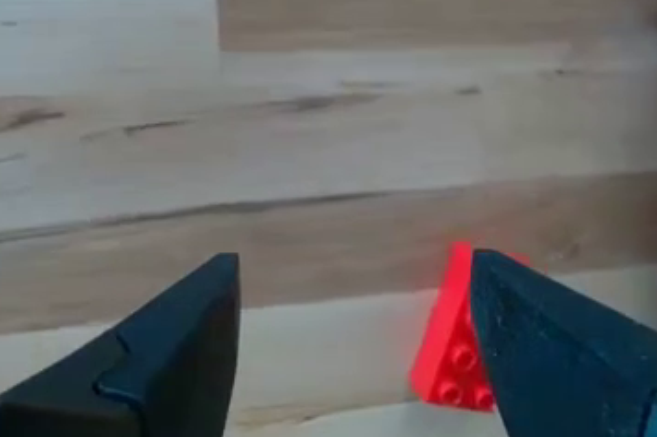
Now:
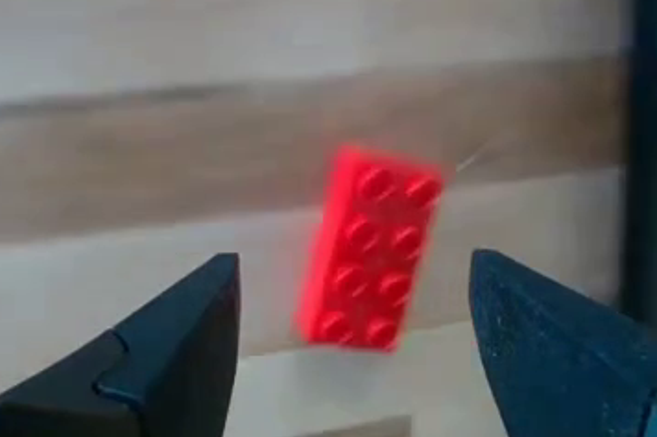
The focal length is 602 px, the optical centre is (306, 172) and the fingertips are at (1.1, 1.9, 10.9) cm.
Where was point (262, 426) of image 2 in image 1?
out of view
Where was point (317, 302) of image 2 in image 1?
[436, 371]
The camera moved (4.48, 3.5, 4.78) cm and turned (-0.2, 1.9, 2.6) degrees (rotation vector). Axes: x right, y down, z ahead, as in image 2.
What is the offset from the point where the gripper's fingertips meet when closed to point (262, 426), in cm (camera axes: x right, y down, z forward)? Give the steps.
In image 1: out of view, so can't triangulate
Estimated depth ≈ 22.5 cm
Right of the camera = (x - centre x) · depth / focal length = (262 - 306) · 22.5 / 602 = -1.6 cm
Down from the camera = (y - centre y) · depth / focal length = (426 - 172) · 22.5 / 602 = 9.5 cm
From the fingertips = (right, down, depth) - fingertips = (-1.6, 9.5, 22.5) - (1.1, 1.9, 10.9) = (-2.7, 7.6, 11.6) cm
Between the fingers? no
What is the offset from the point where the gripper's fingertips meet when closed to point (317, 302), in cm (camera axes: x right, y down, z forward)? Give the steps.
In image 1: (436, 371)
Lens distortion: small
Without the rotation = (436, 371) rotated by (0.2, -1.9, -2.6) degrees = (424, 362)
Disparity in x = 424 - 317 = 107 px
Pixels from centre = 424 - 306 = 118 px
Depth = (focal length · move right - pixels from centre · move ahead) / disparity = (602 · 4.48 - 118 · 4.78) / 107 = (2696.96 - 564.04) / 107 = 2132.92 / 107 = 19.9 cm
Right of the camera = (x - centre x) · depth / focal length = (317 - 306) · 19.9 / 602 = 0.4 cm
Down from the camera = (y - centre y) · depth / focal length = (302 - 172) · 19.9 / 602 = 4.3 cm
From the fingertips = (right, down, depth) - fingertips = (0.4, 4.3, 19.9) - (1.1, 1.9, 10.9) = (-0.7, 2.4, 9.0) cm
Between the fingers? no
